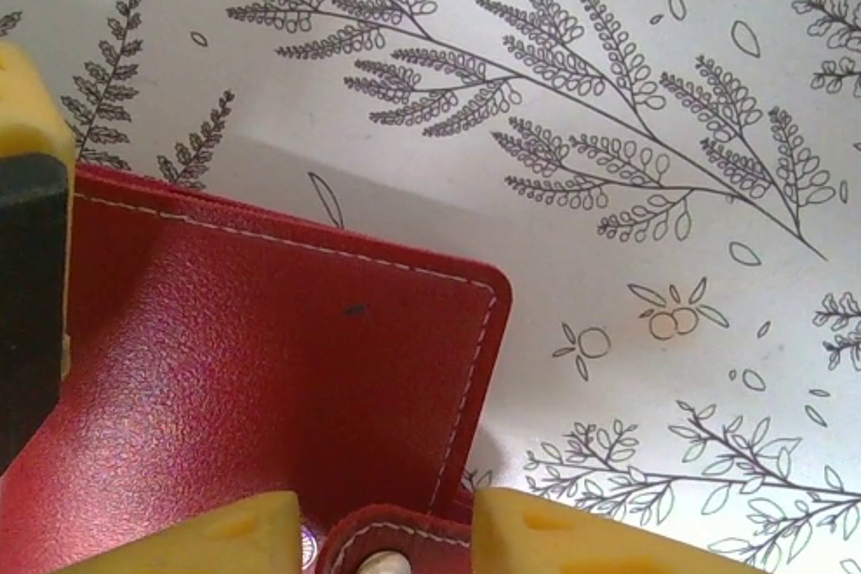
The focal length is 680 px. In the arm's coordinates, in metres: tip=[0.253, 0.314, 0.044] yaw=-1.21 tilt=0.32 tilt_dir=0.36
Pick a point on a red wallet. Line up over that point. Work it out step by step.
Red wallet: pixel (260, 350)
Spot straight below the gripper: (387, 497)
Offset right in the image: about -0.019 m
Offset up in the image: about 0.021 m
Image right, in the arm's axes = (cos(yaw), sin(yaw)) = (cos(-1.21), sin(-1.21)) = (0.353, -0.936)
Image up, in the arm's axes = (-sin(yaw), cos(yaw)) = (0.936, 0.353)
Move = offset right * image right + offset up * image up = -0.019 * (0.353, -0.936) + 0.021 * (0.936, 0.353) = (0.013, 0.025) m
Target = tip + move = (0.253, 0.314) + (0.013, 0.025) = (0.266, 0.339) m
Distance to move = sqrt(0.013^2 + 0.025^2) = 0.028 m
Lined up before moving (within 0.02 m)? 0.028 >= 0.02, so no
